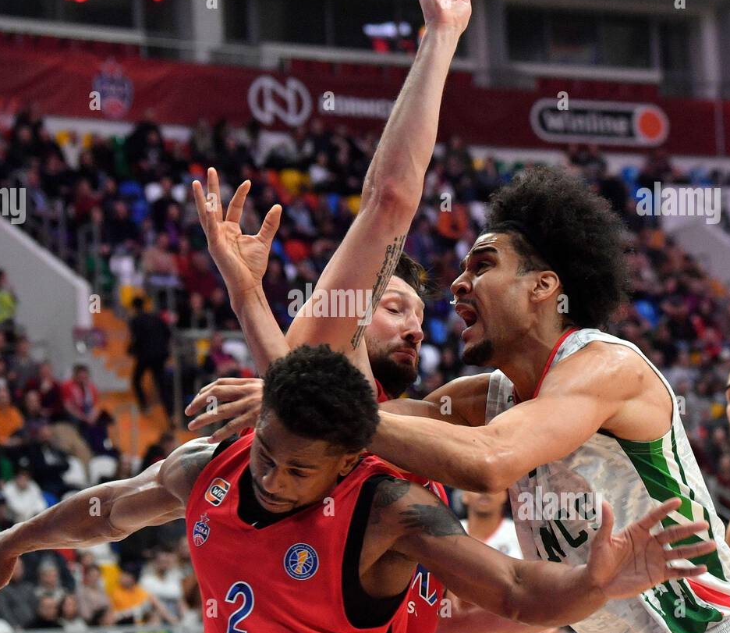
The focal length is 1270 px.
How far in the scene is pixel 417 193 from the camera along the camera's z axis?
3987 mm

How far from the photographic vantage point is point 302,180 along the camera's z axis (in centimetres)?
2018

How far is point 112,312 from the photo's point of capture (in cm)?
1692

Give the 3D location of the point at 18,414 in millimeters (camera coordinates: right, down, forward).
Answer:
(-3605, 1022, 13130)

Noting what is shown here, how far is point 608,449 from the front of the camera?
3.71 metres

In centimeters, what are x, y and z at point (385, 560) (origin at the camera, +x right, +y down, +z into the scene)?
(6, 66, 343)

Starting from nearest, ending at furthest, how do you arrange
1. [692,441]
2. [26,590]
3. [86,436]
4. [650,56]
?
1. [26,590]
2. [86,436]
3. [692,441]
4. [650,56]

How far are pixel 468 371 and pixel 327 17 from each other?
10.1m

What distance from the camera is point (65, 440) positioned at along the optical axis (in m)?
13.3

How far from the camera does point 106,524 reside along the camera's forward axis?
4.17 meters

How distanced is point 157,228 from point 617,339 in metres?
14.2

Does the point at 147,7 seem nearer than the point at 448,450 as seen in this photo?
No

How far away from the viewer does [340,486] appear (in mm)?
3507

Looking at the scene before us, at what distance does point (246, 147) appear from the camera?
65.9ft

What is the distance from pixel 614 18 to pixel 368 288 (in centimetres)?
2414

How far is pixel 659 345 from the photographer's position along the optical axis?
62.3 feet

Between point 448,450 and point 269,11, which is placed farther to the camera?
point 269,11

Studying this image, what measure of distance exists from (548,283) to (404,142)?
0.62 meters

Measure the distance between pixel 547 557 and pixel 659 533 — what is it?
0.78 m

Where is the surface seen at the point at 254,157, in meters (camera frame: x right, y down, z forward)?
(-1.75, -2.52, 20.15)

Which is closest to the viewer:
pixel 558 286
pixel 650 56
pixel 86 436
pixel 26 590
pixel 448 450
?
pixel 448 450

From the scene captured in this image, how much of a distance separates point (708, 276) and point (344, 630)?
68.3ft

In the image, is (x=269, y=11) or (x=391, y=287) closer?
(x=391, y=287)
